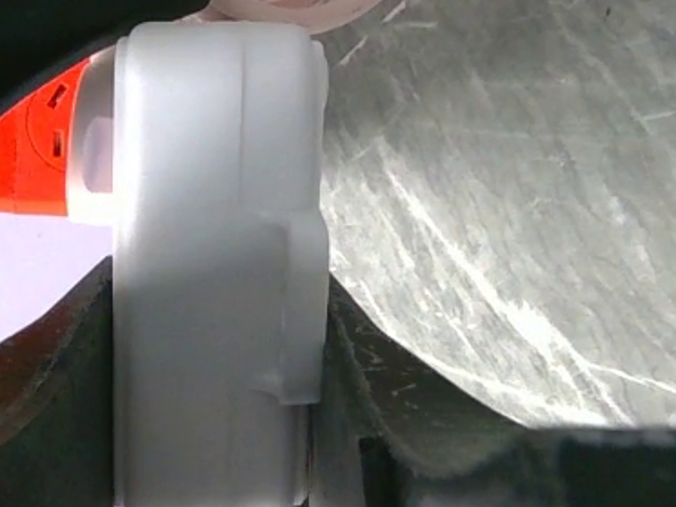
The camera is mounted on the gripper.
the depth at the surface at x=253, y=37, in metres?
around 0.108 metres

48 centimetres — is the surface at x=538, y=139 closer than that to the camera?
yep

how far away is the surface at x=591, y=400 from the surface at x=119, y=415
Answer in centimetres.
around 16.8 centimetres

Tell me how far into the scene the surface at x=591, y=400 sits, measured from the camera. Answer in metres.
around 0.245 metres

